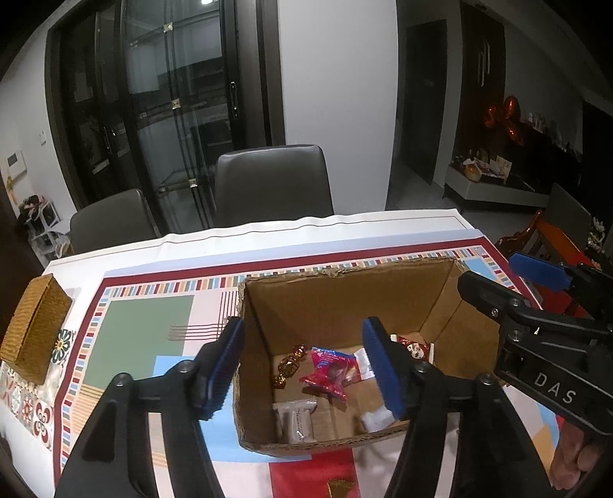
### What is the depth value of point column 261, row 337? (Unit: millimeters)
about 257 mm

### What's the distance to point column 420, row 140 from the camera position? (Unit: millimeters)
about 2454 mm

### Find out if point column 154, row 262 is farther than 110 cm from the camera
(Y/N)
N

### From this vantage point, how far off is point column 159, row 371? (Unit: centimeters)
about 27.8 cm

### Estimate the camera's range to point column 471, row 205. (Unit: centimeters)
about 191.5 cm

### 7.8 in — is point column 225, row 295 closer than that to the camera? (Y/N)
N

